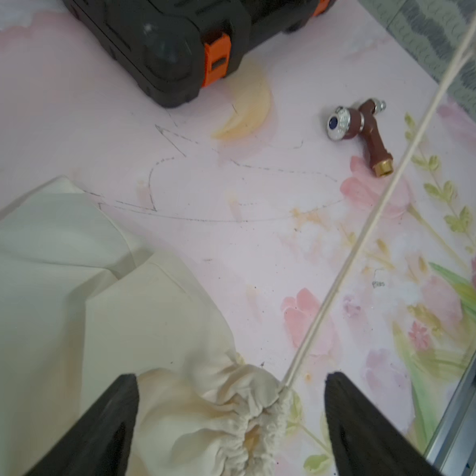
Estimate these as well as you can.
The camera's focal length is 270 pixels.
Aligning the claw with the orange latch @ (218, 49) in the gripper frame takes 1.3 cm left and 12.4 cm up.
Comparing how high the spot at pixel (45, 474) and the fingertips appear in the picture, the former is lower.
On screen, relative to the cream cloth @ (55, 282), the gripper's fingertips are lower.
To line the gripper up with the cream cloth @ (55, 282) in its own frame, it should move 12.6 cm left and 2.8 cm down.
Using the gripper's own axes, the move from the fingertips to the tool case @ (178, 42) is 5.1 cm left, 12.5 cm up and 25.1 cm forward.
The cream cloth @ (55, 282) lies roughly 16.2 cm from the fingertips.
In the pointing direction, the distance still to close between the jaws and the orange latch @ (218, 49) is 28.5 cm.
